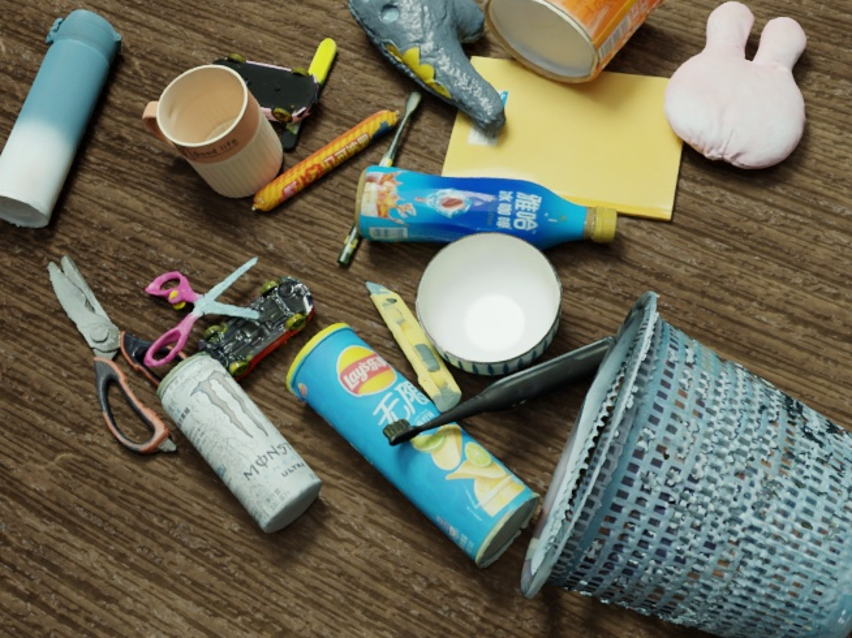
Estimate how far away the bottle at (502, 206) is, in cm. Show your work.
Opposite edges: (355, 203), (617, 216)
True span across the view: about 22.3 cm
Span in the image = sqrt((617 - 355)^2 + (216 - 203)^2) = 262 px
Focal length: about 1200 px
Distance = focal length * true span / span in the image = 1200 * 22.3 / 262 = 102.1 cm
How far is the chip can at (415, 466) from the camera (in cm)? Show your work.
Opposite edges: (305, 343), (516, 537)
True span across the view: about 22.2 cm
Span in the image = sqrt((516 - 305)^2 + (537 - 343)^2) = 287 px
Distance = focal length * true span / span in the image = 1200 * 22.2 / 287 = 92.8 cm
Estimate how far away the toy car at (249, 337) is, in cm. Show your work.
Opposite edges: (217, 360), (306, 286)
True span across the view: about 9.9 cm
Span in the image = sqrt((306 - 217)^2 + (360 - 286)^2) = 116 px
Distance = focal length * true span / span in the image = 1200 * 9.9 / 116 = 102.4 cm
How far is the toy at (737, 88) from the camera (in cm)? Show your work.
Opposite edges: (736, 2), (736, 167)
True span across the view: about 14.5 cm
Span in the image = 167 - 2 = 165 px
Distance = focal length * true span / span in the image = 1200 * 14.5 / 165 = 105.5 cm
